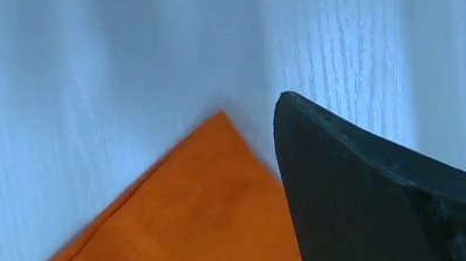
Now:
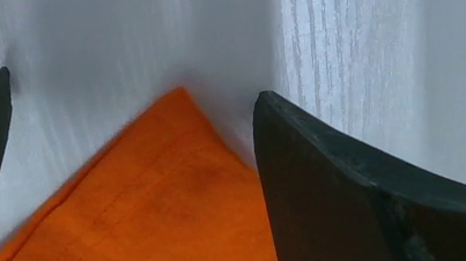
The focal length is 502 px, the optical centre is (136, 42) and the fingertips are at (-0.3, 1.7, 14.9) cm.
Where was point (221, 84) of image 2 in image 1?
[253, 110]
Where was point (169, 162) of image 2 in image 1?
[210, 175]
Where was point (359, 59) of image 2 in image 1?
[362, 95]
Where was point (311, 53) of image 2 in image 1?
[324, 89]
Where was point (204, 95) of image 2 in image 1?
[240, 119]
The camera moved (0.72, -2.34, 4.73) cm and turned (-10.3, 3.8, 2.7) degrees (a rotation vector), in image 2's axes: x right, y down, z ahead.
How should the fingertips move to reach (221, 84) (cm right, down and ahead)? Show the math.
Match in image 1: (253, 110)
Lens distortion: small
Without the rotation = (253, 110) rotated by (10.3, -3.8, -2.7) degrees = (219, 14)
Disparity in y = 14 - 84 = -70 px
Pixels from centre = 14 - 42 = -28 px
Depth = (focal length * move down - pixels from centre * move ahead) / disparity = (502 * (-2.34) - (-28) * 4.73) / (-70) = (-1174.68 - (-132.44)) / (-70) = -1042.24 / (-70) = 14.9 cm
Right of the camera = (x - centre x) * depth / focal length = (221 - 136) * 14.9 / 502 = 2.5 cm
Down from the camera = (y - centre y) * depth / focal length = (84 - 42) * 14.9 / 502 = 1.2 cm
From the fingertips = (right, down, depth) - fingertips = (2.5, 1.2, 14.9) - (-0.3, 1.7, 14.9) = (2.8, -0.5, 0.0) cm
Between the fingers? maybe
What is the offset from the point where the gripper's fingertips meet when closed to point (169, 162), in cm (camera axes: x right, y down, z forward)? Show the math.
Match in image 1: (210, 175)
Lens distortion: small
Without the rotation = (210, 175) rotated by (10.3, -3.8, -2.7) degrees = (178, 79)
Disparity in y = 79 - 162 = -83 px
Pixels from centre = 79 - 42 = 37 px
Depth = (focal length * move down - pixels from centre * move ahead) / disparity = (502 * (-2.34) - 37 * 4.73) / (-83) = (-1174.68 - 175.01) / (-83) = -1349.69 / (-83) = 16.3 cm
Right of the camera = (x - centre x) * depth / focal length = (169 - 136) * 16.3 / 502 = 1.1 cm
Down from the camera = (y - centre y) * depth / focal length = (162 - 42) * 16.3 / 502 = 3.9 cm
From the fingertips = (right, down, depth) - fingertips = (1.1, 3.9, 16.3) - (-0.3, 1.7, 14.9) = (1.4, 2.2, 1.4) cm
Between the fingers? no
